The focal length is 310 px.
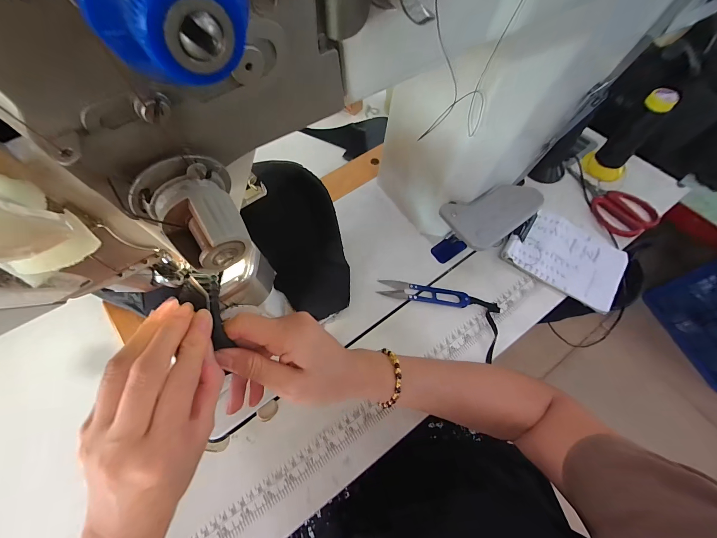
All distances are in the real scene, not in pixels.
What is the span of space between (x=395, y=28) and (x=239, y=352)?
0.666 ft

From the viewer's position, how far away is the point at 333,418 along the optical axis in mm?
350

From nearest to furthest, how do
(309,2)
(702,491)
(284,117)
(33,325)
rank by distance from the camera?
(309,2), (284,117), (702,491), (33,325)

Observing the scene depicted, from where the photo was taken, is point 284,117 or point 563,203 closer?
point 284,117

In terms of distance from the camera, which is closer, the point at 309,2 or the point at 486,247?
the point at 309,2

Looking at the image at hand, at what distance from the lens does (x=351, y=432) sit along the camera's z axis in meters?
0.343

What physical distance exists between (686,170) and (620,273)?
0.976 ft

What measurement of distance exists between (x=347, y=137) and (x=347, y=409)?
448 millimetres

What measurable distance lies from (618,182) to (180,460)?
0.655m

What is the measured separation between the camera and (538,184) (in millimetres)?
510

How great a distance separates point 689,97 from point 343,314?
552mm

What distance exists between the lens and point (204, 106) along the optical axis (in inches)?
3.24

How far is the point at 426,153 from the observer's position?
0.319 m

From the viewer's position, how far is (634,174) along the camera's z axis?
0.528 metres

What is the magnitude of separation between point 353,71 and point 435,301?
331 millimetres

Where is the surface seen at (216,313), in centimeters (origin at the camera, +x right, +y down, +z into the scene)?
(-9.6, 3.0, 20.8)

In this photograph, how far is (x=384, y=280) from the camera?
42.1 cm

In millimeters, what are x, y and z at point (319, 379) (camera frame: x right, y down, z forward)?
(-27, 78, 218)

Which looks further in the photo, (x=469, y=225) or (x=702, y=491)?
(x=469, y=225)

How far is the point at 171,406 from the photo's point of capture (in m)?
0.166

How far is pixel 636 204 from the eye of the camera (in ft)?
1.542

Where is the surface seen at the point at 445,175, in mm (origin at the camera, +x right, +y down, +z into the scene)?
(90, -98, 319)

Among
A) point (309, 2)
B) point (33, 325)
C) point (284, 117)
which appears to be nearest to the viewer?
point (309, 2)
